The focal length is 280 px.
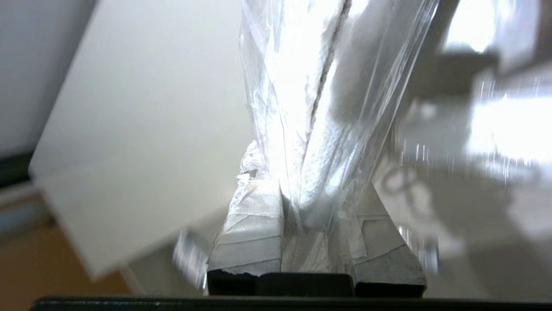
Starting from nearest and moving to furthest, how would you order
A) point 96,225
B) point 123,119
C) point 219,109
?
point 219,109 → point 123,119 → point 96,225

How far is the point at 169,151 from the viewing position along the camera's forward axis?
398 mm

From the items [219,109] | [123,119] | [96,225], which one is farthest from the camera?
[96,225]

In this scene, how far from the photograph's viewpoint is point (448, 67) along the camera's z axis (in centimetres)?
35.5

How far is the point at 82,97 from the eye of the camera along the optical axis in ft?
1.543

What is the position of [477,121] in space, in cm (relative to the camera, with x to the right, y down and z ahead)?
(25.6, -4.7, 35.6)

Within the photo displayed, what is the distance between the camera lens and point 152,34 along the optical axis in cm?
34.4

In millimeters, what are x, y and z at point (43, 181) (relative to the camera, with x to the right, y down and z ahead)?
(-578, 57, 676)

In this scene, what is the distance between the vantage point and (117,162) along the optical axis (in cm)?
47.9

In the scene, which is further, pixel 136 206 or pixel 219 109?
pixel 136 206

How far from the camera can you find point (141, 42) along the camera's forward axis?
35.8cm

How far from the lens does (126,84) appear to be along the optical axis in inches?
15.74

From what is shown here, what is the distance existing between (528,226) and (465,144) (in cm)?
15.2

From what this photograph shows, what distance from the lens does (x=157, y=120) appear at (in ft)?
1.279

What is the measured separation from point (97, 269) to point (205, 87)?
2.017ft

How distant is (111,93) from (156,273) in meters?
0.571

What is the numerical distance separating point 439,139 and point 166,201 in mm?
420

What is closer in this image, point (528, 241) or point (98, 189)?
point (528, 241)

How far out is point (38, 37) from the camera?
1.337 ft

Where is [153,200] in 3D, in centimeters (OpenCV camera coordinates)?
(-20.7, 7.0, 46.0)

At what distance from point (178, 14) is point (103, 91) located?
21.0cm

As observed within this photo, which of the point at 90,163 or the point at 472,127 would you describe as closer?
the point at 472,127

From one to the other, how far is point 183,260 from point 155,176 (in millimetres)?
428
